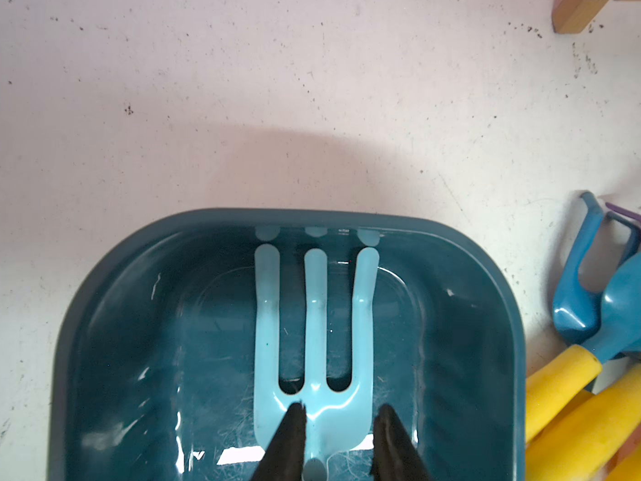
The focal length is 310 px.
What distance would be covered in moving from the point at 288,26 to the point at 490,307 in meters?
0.171

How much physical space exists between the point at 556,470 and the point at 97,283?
0.218 meters

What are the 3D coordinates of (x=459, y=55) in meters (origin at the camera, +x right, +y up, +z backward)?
(0.085, 0.106, -0.185)

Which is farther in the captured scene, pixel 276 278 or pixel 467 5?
pixel 467 5

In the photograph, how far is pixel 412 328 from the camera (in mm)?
173

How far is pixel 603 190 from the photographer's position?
0.193 meters

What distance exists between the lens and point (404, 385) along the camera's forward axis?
0.564ft

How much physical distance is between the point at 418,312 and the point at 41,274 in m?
0.195

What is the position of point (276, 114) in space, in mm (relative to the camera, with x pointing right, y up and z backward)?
(-24, 65, -172)

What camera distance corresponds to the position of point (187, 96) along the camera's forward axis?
0.551 feet

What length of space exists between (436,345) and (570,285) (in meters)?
0.093

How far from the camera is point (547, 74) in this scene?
0.628 feet

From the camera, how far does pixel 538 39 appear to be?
0.192 meters

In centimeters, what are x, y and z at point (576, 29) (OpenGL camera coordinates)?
(16.5, 12.7, -19.0)

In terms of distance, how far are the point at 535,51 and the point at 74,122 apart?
0.270 metres

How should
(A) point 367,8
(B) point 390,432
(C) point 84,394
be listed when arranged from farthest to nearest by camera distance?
(A) point 367,8 > (C) point 84,394 > (B) point 390,432

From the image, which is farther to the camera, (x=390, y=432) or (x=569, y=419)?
(x=569, y=419)

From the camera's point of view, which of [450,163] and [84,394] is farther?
[450,163]

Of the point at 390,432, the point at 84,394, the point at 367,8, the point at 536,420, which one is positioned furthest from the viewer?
the point at 367,8

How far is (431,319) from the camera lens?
0.541 ft

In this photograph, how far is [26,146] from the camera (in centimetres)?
16.0

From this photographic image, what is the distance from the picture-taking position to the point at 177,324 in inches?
6.34

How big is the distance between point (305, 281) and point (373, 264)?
3.8 centimetres
